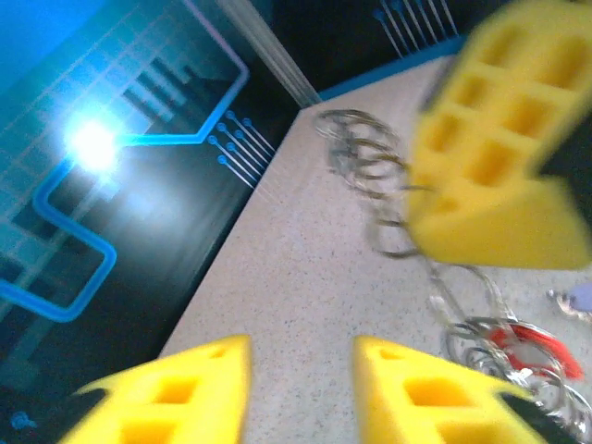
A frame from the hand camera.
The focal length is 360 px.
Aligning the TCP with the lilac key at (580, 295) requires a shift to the right.
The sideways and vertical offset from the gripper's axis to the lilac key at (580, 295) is 214 millimeters right and 102 millimeters down.
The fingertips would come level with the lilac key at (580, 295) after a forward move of 154 millimeters.
